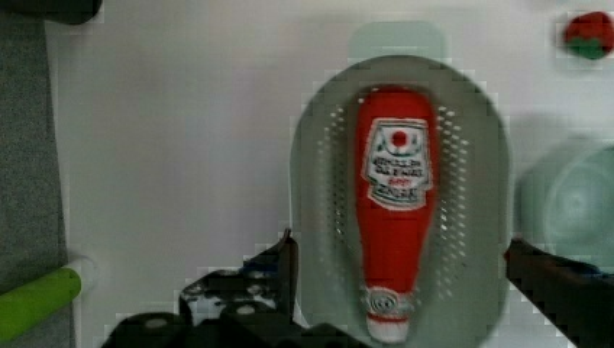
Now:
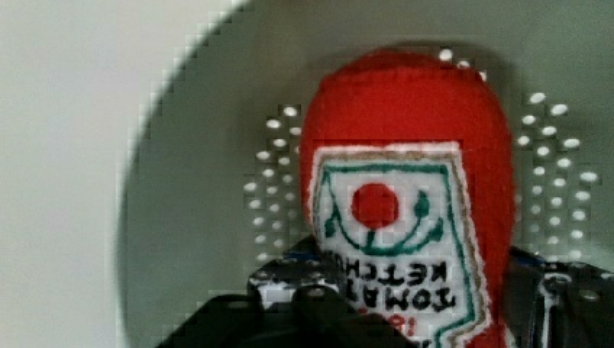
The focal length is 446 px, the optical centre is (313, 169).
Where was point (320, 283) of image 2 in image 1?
on the gripper
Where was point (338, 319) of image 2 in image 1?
on the gripper
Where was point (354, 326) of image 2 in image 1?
on the gripper
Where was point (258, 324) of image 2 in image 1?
on the gripper
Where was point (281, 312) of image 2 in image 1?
on the gripper
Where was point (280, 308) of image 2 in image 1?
on the gripper
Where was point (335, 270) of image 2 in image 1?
on the gripper
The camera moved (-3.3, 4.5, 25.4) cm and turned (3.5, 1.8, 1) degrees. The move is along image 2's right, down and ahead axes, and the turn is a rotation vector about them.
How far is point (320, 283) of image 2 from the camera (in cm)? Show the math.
Match in image 1: it moves with the camera, so can't triangulate
Depth by eye ~ 11.5 cm
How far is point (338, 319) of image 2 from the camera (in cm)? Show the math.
Match in image 1: it moves with the camera, so can't triangulate
Depth by eye ~ 9.4 cm
